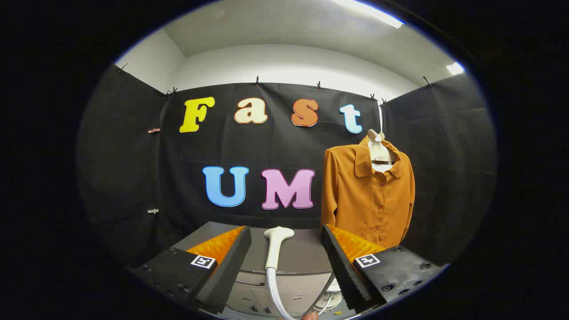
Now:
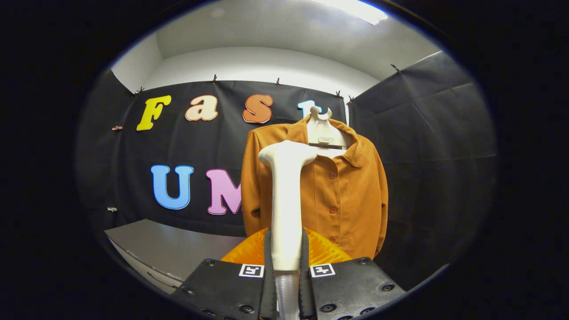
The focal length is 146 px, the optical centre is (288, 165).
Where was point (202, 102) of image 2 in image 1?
[249, 105]
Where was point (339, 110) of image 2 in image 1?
[374, 113]
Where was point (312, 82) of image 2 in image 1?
[348, 84]
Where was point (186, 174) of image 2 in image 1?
[241, 175]
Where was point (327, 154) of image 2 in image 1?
[380, 169]
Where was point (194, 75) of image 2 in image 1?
[229, 74]
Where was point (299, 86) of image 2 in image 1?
[338, 89]
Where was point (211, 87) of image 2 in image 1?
[255, 89]
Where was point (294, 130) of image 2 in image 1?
[361, 152]
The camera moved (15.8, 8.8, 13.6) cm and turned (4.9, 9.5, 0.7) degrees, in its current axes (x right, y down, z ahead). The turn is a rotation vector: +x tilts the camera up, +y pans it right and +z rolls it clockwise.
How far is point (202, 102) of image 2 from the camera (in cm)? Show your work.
Match in image 1: (249, 105)
Lens distortion: too large to triangulate
Depth ≈ 80.7 cm
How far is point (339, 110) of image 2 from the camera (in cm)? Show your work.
Match in image 1: (374, 113)
Lens distortion: too large to triangulate
Depth ≈ 118.1 cm
